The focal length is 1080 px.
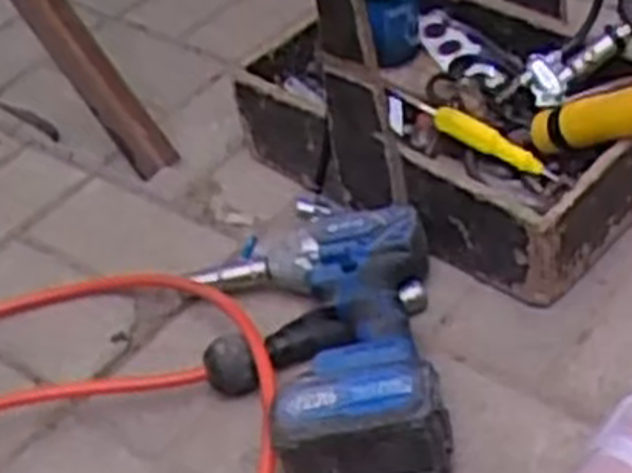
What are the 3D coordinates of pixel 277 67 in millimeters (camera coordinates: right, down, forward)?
(-32, -147, 954)

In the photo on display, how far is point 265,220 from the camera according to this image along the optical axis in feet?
3.116

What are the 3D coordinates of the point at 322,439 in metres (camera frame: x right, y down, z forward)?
(0.005, 0.131, 0.702)

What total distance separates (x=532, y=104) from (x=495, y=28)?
0.087 m

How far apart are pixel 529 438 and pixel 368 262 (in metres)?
0.183

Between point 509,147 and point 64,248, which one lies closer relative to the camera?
point 509,147

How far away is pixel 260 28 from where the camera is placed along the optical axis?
1.179 meters

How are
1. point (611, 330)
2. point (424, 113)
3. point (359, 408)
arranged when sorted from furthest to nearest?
point (424, 113) → point (611, 330) → point (359, 408)

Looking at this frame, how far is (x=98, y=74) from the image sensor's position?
987 mm

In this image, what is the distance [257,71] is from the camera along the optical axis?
0.936 meters

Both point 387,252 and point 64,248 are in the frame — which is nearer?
point 387,252

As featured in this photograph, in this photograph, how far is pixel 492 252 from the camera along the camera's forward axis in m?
0.815

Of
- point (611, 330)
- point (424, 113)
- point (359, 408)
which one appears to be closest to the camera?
point (359, 408)

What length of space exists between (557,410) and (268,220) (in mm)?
313

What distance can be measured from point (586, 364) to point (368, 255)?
18.5cm

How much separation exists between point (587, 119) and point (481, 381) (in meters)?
0.218

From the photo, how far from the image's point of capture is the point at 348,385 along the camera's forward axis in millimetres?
719

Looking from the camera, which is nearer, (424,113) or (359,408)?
(359,408)

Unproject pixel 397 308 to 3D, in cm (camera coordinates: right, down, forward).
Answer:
(6.1, 5.3, 79.6)

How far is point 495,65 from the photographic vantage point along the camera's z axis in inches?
37.00

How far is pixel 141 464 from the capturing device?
2.609 feet

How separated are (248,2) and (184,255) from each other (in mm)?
370

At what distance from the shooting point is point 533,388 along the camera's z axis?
2.587 feet
